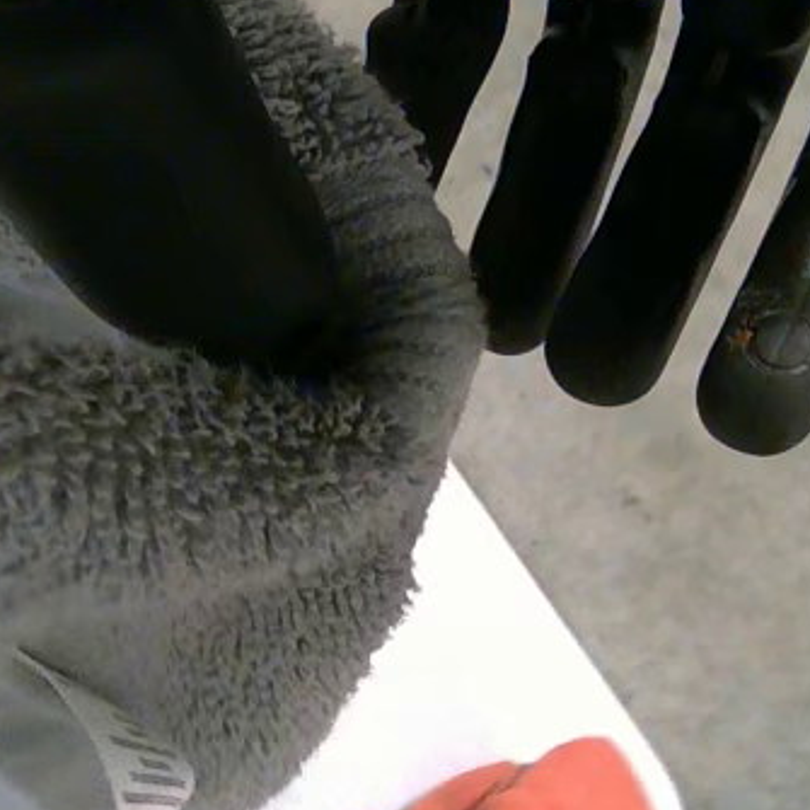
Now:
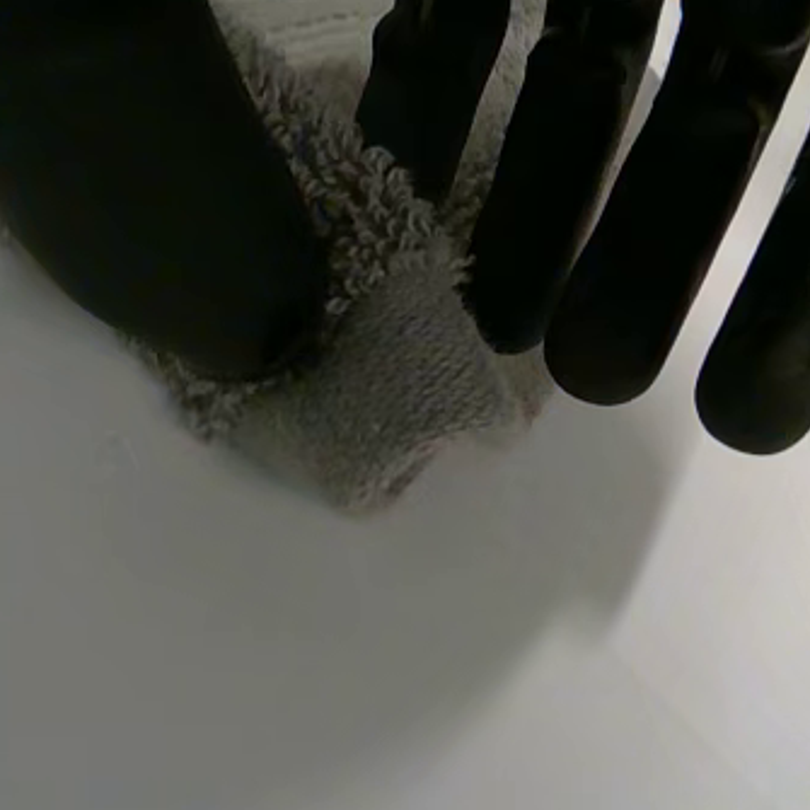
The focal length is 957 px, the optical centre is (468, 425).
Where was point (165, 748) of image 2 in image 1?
out of view
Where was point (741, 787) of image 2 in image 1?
out of view
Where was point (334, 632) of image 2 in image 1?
out of view
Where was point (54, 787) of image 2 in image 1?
out of view
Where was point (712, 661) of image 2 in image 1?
out of view
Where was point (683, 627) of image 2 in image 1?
out of view
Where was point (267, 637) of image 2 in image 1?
out of view
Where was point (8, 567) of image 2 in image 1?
out of view
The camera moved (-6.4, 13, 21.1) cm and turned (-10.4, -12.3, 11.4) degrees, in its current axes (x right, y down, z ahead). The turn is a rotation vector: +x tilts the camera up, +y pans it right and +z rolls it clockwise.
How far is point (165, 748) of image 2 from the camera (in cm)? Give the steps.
Same point in image 1: out of view, so can't triangulate
Estimated depth ≈ 9.8 cm
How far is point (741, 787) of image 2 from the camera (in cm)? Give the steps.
Same point in image 1: out of view, so can't triangulate
Estimated depth ≈ 13.6 cm
